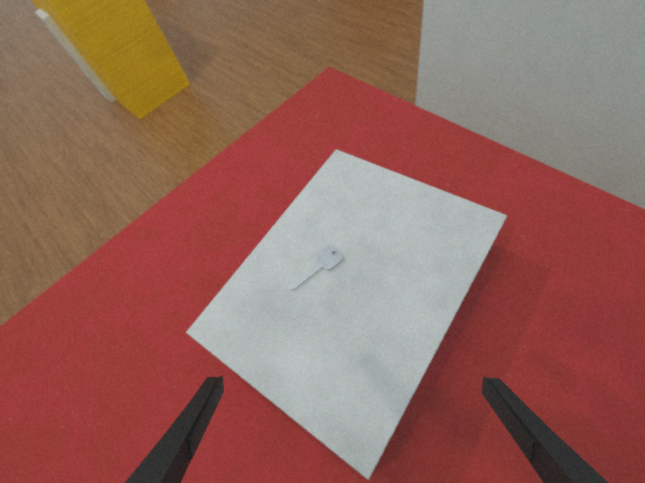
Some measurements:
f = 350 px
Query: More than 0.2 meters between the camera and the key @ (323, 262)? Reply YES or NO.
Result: YES
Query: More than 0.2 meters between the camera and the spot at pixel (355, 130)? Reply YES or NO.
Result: YES
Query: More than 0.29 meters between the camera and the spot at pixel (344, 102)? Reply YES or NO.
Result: YES
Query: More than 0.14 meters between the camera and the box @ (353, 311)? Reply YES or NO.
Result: YES
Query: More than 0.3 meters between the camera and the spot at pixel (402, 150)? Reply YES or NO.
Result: YES
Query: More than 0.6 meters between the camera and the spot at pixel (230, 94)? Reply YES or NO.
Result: YES
